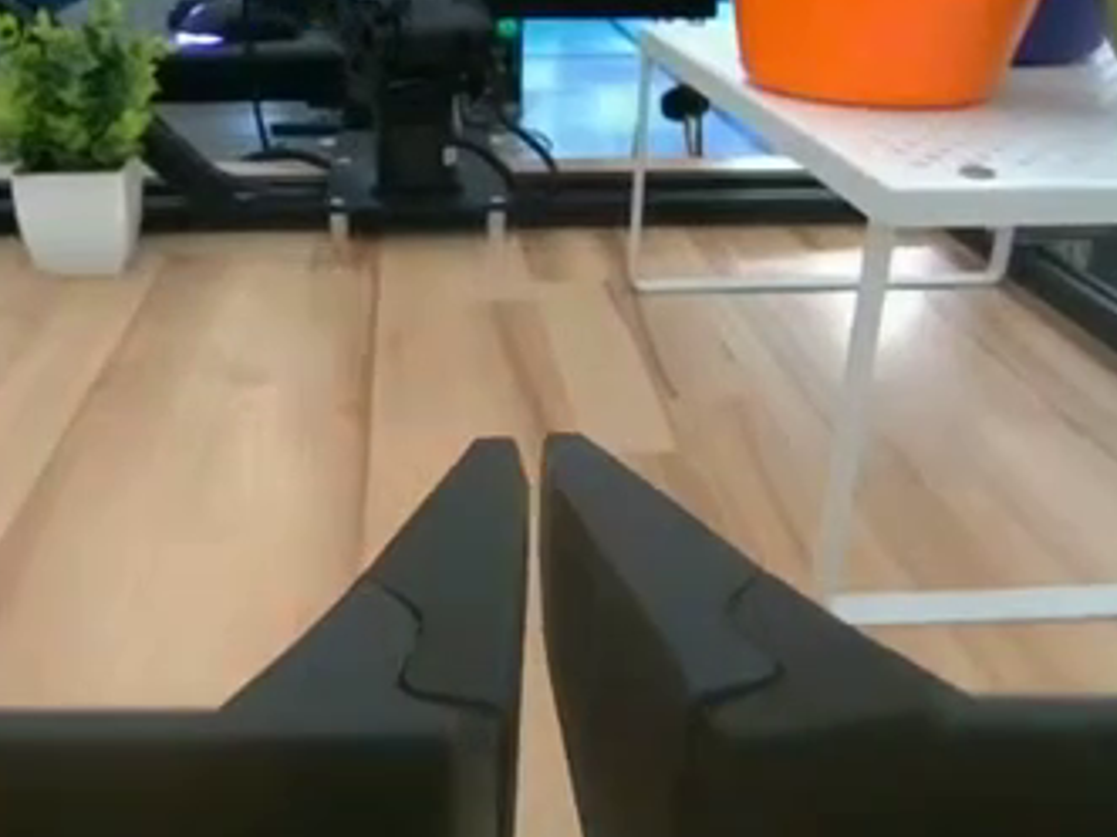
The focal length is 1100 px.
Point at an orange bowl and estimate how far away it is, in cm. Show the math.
Position in the image: (892, 45)
Opposite edges: (739, 35), (1015, 41)
Span in the image = √((1015 − 739)² + (41 − 35)²) = 276 px
Real span ≈ 9.7 cm
Depth = focal length × real span / span in the image = 1100 × 9.7 / 276 = 38.7 cm
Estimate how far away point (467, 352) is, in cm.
56.6
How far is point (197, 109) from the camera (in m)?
1.083
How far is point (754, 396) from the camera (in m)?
0.521
